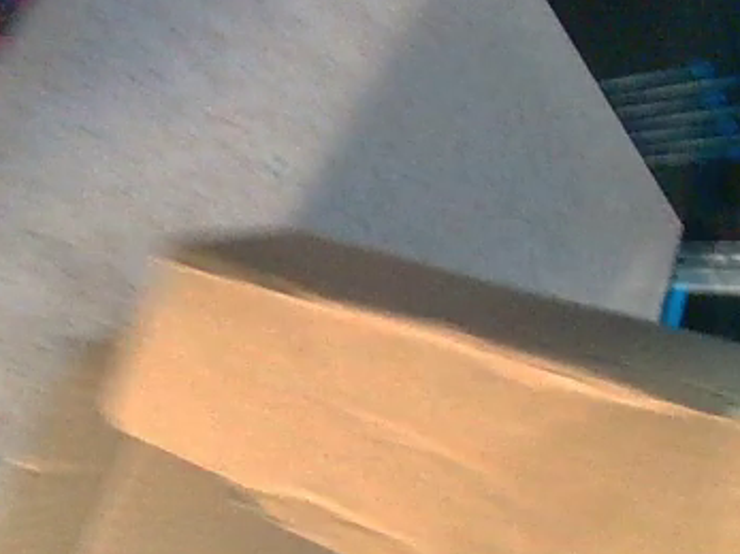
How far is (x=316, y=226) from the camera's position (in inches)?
18.37

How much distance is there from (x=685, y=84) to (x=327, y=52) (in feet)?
1.139

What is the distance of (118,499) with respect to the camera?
366mm

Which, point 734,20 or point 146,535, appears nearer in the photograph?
point 146,535

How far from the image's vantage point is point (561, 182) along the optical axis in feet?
2.202

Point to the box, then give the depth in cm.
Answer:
(489, 444), 17.9 cm

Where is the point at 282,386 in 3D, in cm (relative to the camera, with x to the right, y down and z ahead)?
(-2.2, 2.7, 20.4)

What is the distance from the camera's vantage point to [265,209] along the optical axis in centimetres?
43.9

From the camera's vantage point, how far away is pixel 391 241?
51.5 cm

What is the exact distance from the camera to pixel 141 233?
38.4 centimetres

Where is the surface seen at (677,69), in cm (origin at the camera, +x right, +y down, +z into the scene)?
(24.2, -16.2, 66.8)

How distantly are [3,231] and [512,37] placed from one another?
15.75 inches

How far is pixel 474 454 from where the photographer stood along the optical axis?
0.180 m

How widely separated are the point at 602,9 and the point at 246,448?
20.93 inches

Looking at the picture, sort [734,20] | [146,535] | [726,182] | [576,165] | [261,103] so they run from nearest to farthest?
[146,535] < [261,103] < [734,20] < [576,165] < [726,182]

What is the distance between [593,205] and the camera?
714 millimetres

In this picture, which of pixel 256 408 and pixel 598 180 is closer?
pixel 256 408

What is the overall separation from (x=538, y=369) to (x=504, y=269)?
1.450ft
